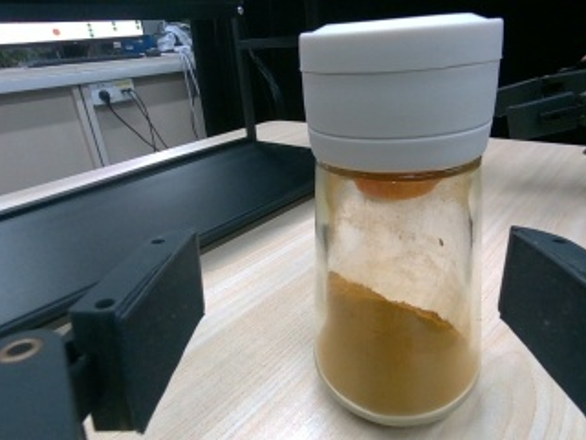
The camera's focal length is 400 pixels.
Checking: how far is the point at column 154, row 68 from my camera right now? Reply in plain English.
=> I'd say 1.54 meters.
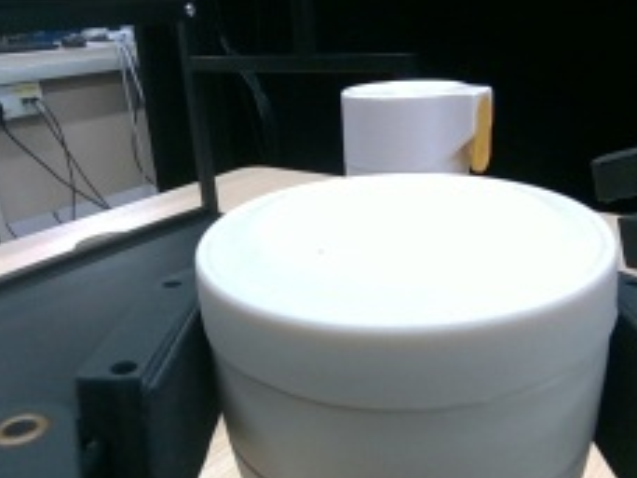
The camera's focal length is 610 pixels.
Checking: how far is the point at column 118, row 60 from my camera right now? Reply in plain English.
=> I'd say 1.62 meters.
